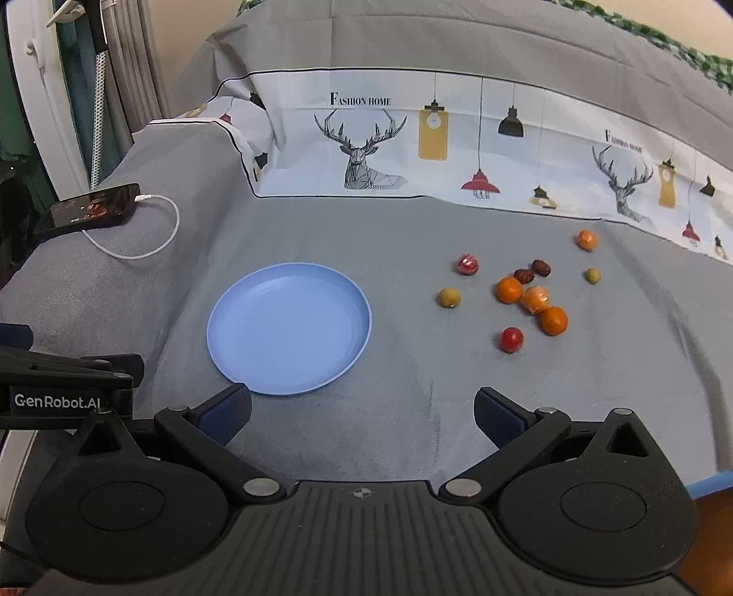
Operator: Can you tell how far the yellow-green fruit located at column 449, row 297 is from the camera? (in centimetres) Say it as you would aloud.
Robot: Forty-four centimetres
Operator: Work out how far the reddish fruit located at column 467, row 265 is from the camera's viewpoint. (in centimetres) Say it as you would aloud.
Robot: Forty-seven centimetres
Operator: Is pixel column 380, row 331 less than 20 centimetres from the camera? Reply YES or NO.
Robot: NO
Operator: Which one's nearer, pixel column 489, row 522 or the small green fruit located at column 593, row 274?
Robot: Pixel column 489, row 522
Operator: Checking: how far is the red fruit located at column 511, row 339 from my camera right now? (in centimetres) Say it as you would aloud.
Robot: Thirty-eight centimetres
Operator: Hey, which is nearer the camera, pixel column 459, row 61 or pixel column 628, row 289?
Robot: Pixel column 628, row 289
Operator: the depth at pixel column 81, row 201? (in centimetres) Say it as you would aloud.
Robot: Thirty-three centimetres
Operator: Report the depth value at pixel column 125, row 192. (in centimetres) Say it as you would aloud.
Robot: Thirty-five centimetres
